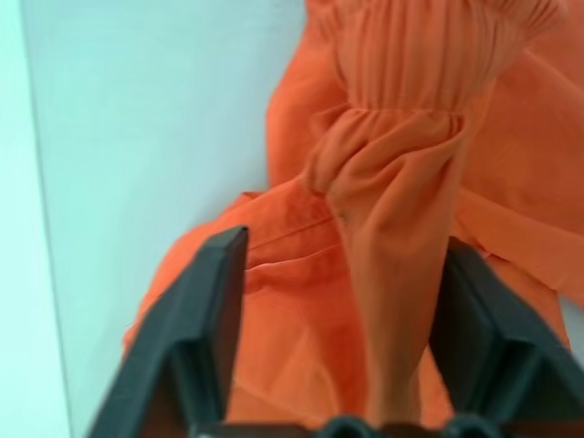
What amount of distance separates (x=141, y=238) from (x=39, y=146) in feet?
0.364

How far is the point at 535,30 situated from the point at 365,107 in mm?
39

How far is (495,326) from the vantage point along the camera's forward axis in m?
0.064

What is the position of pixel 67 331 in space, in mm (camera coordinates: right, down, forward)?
(-159, 79, 249)

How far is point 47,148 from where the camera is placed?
0.261m

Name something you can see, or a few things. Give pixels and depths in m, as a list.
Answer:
- gathered waistband (401, 83): 0.069 m

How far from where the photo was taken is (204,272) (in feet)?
0.243

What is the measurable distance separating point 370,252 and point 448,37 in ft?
0.139

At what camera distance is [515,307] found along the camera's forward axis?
0.222 ft

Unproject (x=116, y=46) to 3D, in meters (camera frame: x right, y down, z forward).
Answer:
(-0.126, -0.122, 0.253)

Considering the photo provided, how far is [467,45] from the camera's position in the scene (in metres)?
0.066

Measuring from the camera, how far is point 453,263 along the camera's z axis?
76mm

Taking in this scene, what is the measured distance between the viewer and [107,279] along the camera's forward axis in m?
0.245

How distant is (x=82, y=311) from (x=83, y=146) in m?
0.117

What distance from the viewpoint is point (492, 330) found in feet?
0.209

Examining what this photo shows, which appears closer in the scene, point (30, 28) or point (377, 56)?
point (377, 56)

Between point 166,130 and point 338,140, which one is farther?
point 166,130
